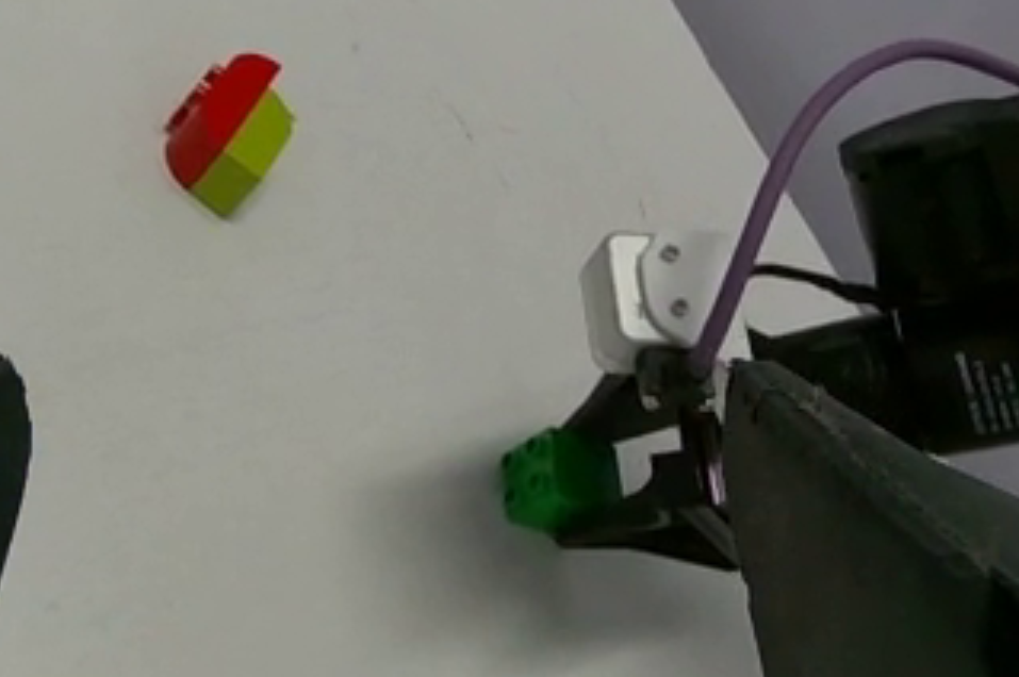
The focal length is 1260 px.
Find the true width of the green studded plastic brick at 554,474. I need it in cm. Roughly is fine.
4 cm
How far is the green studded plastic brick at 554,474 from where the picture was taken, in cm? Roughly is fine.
51 cm
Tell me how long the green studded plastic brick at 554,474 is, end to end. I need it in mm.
51 mm
